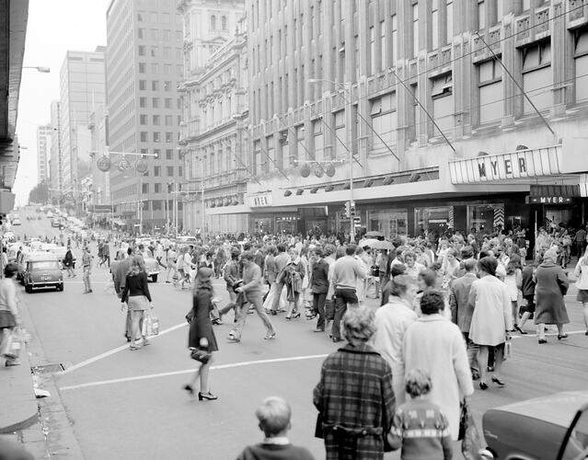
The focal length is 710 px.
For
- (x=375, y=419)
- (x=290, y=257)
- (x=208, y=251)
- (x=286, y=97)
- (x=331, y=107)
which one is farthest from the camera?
(x=286, y=97)

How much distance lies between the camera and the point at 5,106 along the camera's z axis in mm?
17484

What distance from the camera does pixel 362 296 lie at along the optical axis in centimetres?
1373

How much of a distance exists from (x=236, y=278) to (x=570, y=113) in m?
17.3

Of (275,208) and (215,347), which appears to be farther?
(275,208)

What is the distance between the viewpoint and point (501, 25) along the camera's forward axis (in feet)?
110

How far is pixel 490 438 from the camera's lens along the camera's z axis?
5559mm

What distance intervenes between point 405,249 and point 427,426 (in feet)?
37.4

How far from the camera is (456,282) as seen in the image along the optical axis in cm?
1060

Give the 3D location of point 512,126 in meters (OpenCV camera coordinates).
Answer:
(10.08, -4.78, 32.69)

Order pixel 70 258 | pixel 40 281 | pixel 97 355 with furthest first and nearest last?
1. pixel 70 258
2. pixel 40 281
3. pixel 97 355

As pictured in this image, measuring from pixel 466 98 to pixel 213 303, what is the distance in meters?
28.4

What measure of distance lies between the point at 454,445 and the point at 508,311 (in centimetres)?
263

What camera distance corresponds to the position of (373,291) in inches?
938

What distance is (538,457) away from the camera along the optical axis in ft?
16.3

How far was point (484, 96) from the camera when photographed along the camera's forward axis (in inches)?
1390

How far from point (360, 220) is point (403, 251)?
32.9 metres

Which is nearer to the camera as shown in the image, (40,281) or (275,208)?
(40,281)

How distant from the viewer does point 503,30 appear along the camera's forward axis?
33188mm

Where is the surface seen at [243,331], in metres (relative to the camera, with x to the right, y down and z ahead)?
(-1.13, 2.27, 15.77)

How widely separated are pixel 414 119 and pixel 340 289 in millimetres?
29557

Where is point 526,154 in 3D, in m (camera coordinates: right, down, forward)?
(8.57, -2.80, 26.05)

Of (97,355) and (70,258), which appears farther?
(70,258)
